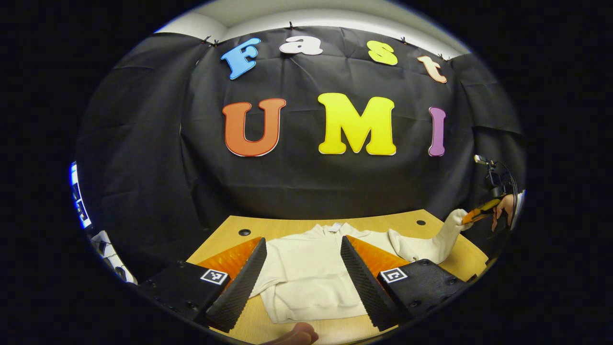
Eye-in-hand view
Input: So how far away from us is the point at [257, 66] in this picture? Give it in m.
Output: 0.541 meters
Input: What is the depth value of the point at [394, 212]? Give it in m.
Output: 0.661 meters
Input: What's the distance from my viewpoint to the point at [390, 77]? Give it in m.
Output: 0.517 meters
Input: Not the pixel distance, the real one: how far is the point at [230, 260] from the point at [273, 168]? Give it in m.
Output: 0.566 meters
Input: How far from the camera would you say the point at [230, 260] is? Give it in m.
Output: 0.089 meters
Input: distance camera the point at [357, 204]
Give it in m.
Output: 0.659 meters
